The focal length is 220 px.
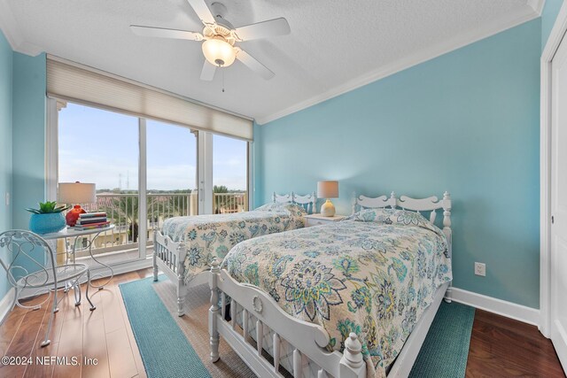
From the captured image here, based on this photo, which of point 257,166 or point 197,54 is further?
point 257,166

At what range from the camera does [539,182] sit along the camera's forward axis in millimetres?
1818

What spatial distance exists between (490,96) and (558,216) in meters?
1.19

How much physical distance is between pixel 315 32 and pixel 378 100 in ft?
4.01

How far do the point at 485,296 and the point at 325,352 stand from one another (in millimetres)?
2152

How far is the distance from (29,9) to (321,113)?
3.26 metres

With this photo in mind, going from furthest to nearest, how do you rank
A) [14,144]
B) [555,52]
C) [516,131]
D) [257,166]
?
[257,166] > [14,144] > [516,131] > [555,52]

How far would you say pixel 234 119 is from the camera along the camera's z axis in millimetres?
4309

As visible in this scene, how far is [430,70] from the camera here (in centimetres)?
244

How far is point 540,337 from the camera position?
167 cm

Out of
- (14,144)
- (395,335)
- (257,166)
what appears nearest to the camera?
(395,335)

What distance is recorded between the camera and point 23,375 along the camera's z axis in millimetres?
1346

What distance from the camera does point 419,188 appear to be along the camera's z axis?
2486mm

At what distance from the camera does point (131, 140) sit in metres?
3.26

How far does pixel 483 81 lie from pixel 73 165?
15.5ft

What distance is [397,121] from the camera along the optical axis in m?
2.67

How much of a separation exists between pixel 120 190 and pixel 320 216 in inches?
123

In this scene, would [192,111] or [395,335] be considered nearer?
[395,335]

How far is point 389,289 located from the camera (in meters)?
1.07

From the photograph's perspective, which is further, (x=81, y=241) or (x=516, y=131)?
(x=81, y=241)

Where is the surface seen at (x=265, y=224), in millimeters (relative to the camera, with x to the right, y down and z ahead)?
(-232, 452, 2818)

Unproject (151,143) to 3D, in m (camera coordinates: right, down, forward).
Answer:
(-2.02, -0.69, 3.40)

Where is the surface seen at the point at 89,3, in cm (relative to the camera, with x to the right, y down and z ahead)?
(-161, -153, 183)
